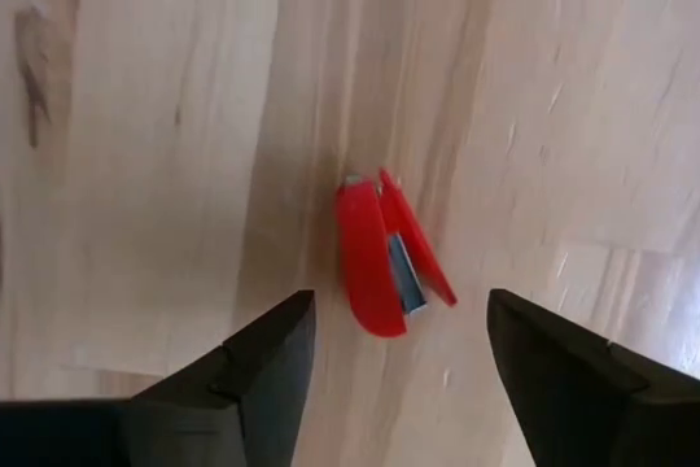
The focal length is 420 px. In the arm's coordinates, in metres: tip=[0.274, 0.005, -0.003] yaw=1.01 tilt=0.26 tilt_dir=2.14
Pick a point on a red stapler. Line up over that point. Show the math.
Red stapler: at (389, 261)
Going straight down, the gripper lands at: (410, 305)
Error right in the image ≈ -0.006 m
Error up in the image ≈ 0.012 m
Image right, in the arm's axes = (cos(yaw), sin(yaw)) = (cos(1.01), sin(1.01)) = (0.532, 0.847)
Image up, in the arm's axes = (-sin(yaw), cos(yaw)) = (-0.847, 0.532)
Move = error right × image right + error up × image up = -0.006 × (0.532, 0.847) + 0.012 × (-0.847, 0.532) = (-0.013, 0.001) m
Target = tip + move = (0.274, 0.005) + (-0.013, 0.001) = (0.261, 0.006) m
Distance to move = √((-0.013)² + 0.001²) = 0.013 m
Lined up to begin with (within 0.02 m)? 0.013 < 0.02, so yes
